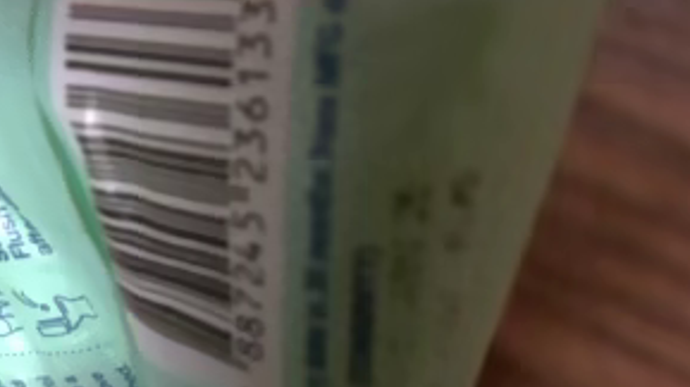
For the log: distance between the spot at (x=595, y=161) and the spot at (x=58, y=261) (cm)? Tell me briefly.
Measured point to point, the spot at (x=595, y=161) and the spot at (x=58, y=261) are 7.5 centimetres apart.
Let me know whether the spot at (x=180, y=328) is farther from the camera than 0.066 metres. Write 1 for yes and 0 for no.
1
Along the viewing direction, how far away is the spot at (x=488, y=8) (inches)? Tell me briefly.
In this image, the depth of the spot at (x=488, y=8) is roughly 4.0 inches.
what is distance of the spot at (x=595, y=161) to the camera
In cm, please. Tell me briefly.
In this image, the depth of the spot at (x=595, y=161) is roughly 10.5 centimetres.
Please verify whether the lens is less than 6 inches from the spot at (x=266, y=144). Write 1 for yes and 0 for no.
1
